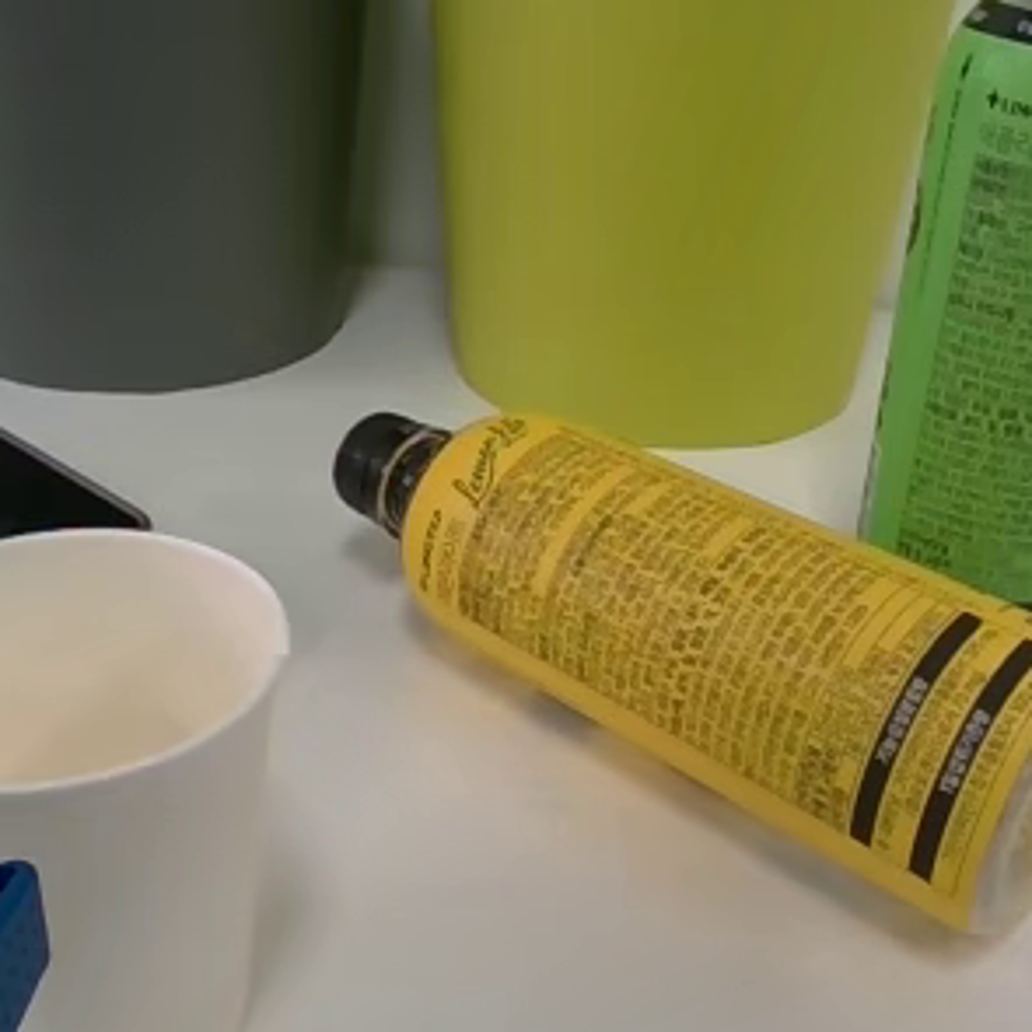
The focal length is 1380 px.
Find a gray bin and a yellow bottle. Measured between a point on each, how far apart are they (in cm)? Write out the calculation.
Gray bin: pixel (117, 8), depth ≈ 42.8 cm
Yellow bottle: pixel (956, 753), depth ≈ 25.2 cm
Difference in the image plane ≈ 29.0 cm
Depth difference = 42.8 - 25.2 = 17.6 cm
Straight-line distance = √(difference in the image plane² + depth difference²) = √(29.0² + 17.6²) = 33.9 cm
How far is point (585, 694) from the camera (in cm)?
31.1
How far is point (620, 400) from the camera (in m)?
0.478
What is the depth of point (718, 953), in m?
0.273
